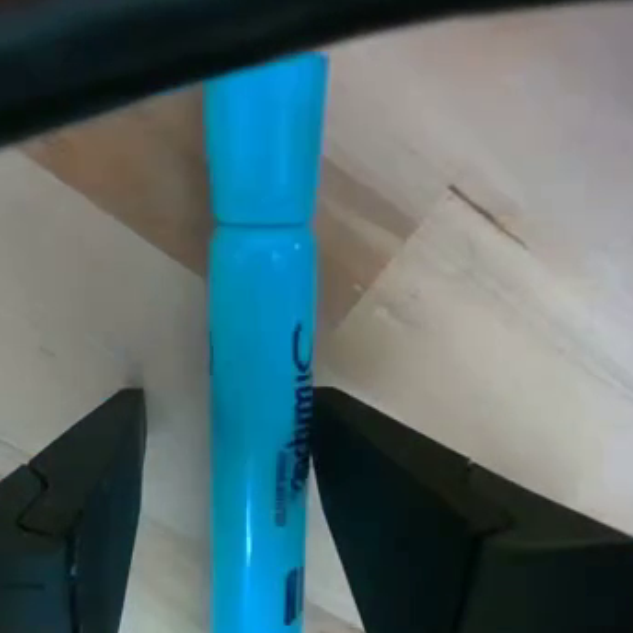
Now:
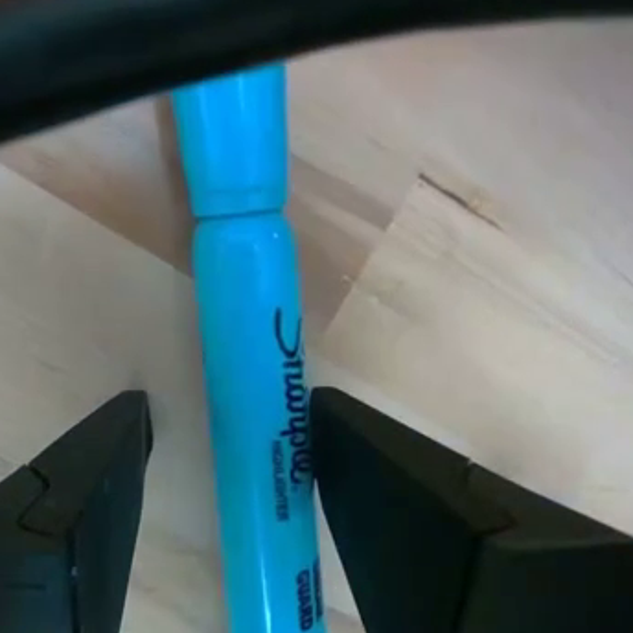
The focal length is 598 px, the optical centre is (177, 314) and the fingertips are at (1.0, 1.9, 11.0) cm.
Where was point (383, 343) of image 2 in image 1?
[388, 353]
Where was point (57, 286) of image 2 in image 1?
[61, 273]
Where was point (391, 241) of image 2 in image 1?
[409, 253]
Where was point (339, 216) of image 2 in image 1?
[359, 223]
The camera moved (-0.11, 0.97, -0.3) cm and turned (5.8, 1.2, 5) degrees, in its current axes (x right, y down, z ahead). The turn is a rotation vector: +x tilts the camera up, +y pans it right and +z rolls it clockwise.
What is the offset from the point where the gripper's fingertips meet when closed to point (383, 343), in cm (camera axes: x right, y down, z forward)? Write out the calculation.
Match in image 1: (388, 353)
Lens distortion: small
Corrected for the turn = (388, 353) rotated by (-5.8, -1.2, -5) degrees = (381, 396)
Shift in y = 396 − 343 = 53 px
Pixels from centre = 396 − 314 = 82 px
Depth = (focal length × move down − pixels from centre × move ahead) / shift = (598 × 0.97 − 82 × (-0.3)) / 53 = (580.06 − (-24.6)) / 53 = 604.66 / 53 = 11.4 cm
Right of the camera = (x − centre x) × depth / focal length = (383 − 177) × 11.4 / 598 = 3.9 cm
Down from the camera = (y − centre y) × depth / focal length = (343 − 314) × 11.4 / 598 = 0.6 cm
From the fingertips = (right, down, depth) − fingertips = (3.9, 0.6, 11.4) − (1.0, 1.9, 11.0) = (2.9, -1.3, 0.4) cm
If I closed now, would that point be between the fingertips? maybe
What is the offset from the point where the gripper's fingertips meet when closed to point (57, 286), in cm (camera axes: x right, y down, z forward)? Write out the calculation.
Match in image 1: (61, 273)
Lens distortion: small
Corrected for the turn = (61, 273) rotated by (-5.8, -1.2, -5) degrees = (48, 344)
Shift in y = 344 − 286 = 58 px
Pixels from centre = 344 − 314 = 30 px
Depth = (focal length × move down − pixels from centre × move ahead) / shift = (598 × 0.97 − 30 × (-0.3)) / 58 = (580.06 − (-9)) / 58 = 589.06 / 58 = 10.2 cm
Right of the camera = (x − centre x) × depth / focal length = (57 − 177) × 10.2 / 598 = -2.0 cm
Down from the camera = (y − centre y) × depth / focal length = (286 − 314) × 10.2 / 598 = -0.5 cm
From the fingertips = (right, down, depth) − fingertips = (-2.0, -0.5, 10.2) − (1.0, 1.9, 11.0) = (-3.0, -2.4, -0.8) cm
If I closed now, would that point be between the fingertips? no
